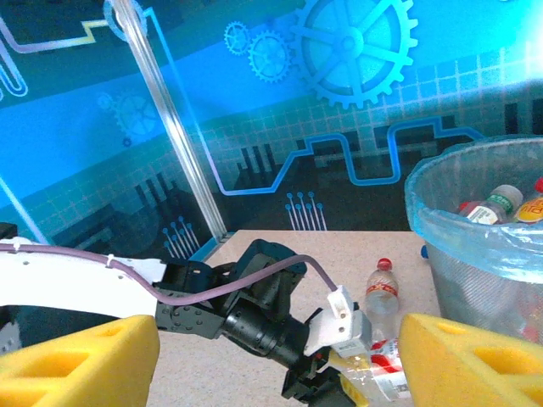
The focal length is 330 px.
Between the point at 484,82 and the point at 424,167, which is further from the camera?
the point at 484,82

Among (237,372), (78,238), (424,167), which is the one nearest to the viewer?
(424,167)

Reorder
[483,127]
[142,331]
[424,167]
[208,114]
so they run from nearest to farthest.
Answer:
1. [142,331]
2. [424,167]
3. [483,127]
4. [208,114]

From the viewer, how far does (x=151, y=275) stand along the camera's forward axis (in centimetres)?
37.0

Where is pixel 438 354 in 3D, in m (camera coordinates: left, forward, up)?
(-0.037, 0.073, -0.033)

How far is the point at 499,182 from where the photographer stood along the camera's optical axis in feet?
1.76

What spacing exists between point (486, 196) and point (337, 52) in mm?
444

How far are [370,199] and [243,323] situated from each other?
609 mm

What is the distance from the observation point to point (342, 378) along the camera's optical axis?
0.38m

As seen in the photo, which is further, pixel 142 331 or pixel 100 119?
pixel 100 119

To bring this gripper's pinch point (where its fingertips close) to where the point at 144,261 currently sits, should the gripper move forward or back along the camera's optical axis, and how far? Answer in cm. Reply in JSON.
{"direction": "forward", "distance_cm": 29.7}

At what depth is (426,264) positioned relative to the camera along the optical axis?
744 mm

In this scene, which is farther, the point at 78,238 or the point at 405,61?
the point at 78,238

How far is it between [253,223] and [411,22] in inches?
29.28

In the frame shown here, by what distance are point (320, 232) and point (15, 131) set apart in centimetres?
81.3

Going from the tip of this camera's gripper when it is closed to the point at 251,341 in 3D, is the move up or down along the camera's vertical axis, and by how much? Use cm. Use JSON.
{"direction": "down", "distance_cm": 12.3}

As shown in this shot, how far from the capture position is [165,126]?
1077 mm

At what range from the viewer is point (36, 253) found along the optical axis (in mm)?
350

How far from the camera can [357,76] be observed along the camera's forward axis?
0.76 metres

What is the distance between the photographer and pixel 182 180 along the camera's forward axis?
3.706 feet

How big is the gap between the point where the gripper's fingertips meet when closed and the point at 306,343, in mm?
329

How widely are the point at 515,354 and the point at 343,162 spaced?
0.83 m

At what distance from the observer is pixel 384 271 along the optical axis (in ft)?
2.28

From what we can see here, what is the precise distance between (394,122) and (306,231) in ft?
1.41

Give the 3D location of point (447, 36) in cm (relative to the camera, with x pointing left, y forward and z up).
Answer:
(-34.0, 64.0, 33.1)

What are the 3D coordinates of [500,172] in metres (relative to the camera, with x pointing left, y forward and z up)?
(-0.368, 0.532, 0.056)

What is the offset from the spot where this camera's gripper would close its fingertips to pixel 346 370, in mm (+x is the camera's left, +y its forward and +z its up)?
(-84, 290, -156)
